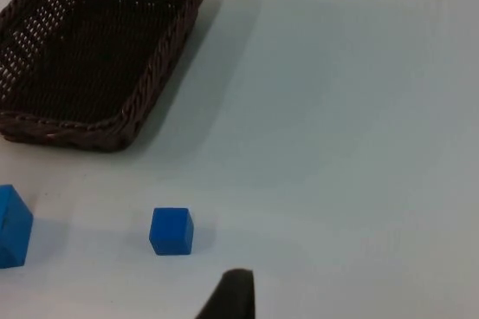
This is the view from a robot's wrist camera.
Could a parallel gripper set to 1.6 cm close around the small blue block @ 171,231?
No
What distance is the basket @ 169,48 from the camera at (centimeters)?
52.0 cm
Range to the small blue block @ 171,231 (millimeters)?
431 mm
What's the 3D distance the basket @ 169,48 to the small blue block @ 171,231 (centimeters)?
19.2 cm
